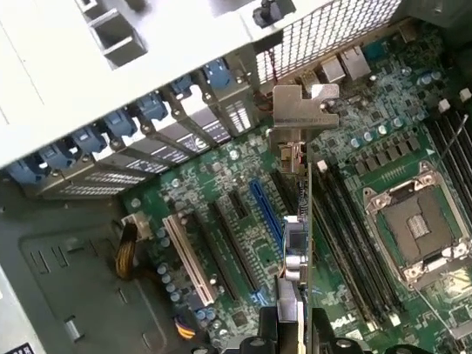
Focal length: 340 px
The width of the CPU socket is 7.8 cm.
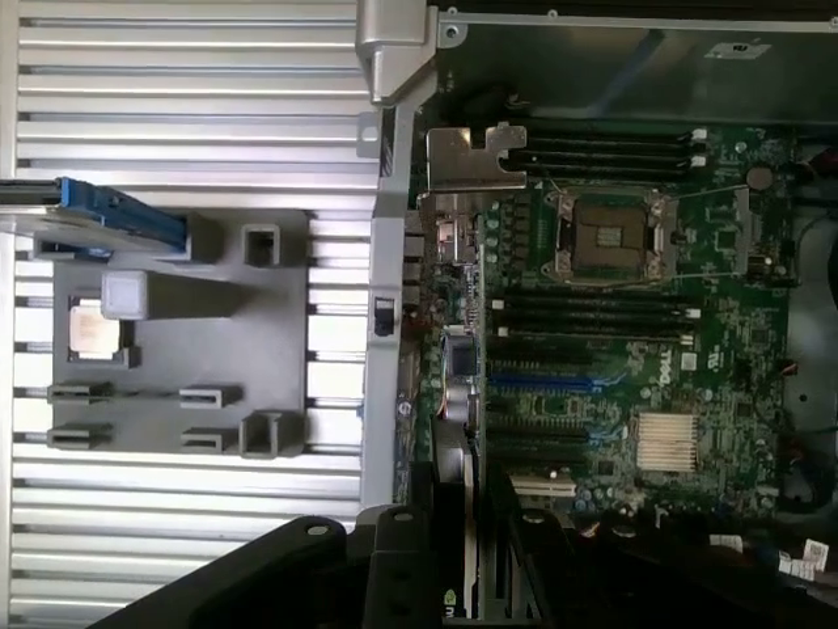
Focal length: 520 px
The width of the processor socket at (x=616, y=232) is 8.4 cm.
